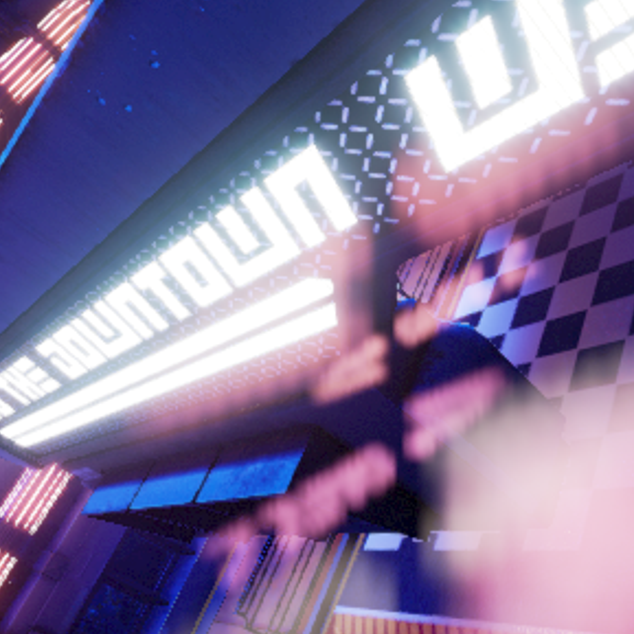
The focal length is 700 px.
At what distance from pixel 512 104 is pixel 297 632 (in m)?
12.4

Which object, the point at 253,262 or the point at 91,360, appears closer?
the point at 253,262

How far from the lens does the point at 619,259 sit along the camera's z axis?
12062mm

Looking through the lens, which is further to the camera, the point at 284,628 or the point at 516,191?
the point at 284,628

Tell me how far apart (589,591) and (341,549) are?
5.29 metres

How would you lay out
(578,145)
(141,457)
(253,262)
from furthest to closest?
(141,457) → (253,262) → (578,145)

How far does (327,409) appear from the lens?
1.91m

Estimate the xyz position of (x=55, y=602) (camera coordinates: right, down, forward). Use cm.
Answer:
(-489, 548, 1348)

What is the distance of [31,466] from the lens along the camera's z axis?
3.88 metres

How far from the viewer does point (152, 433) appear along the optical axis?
9.00 feet

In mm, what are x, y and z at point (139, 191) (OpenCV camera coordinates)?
(-344, -240, 1486)

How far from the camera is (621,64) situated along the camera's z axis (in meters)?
0.90

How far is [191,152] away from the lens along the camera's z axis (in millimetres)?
1322

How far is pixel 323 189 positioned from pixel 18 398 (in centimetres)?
227

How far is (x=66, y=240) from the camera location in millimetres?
1762

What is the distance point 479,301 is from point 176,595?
8983 mm

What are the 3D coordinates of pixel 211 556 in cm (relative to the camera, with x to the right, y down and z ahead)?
(-227, 535, 1542)

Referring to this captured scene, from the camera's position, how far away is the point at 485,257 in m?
15.8

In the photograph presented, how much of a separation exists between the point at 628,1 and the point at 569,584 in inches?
356

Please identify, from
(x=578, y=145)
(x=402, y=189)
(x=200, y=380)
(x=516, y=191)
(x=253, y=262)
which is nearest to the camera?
(x=578, y=145)

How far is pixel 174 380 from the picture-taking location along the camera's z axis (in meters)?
2.30

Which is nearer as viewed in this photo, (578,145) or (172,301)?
(578,145)

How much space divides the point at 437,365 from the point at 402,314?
0.53 feet
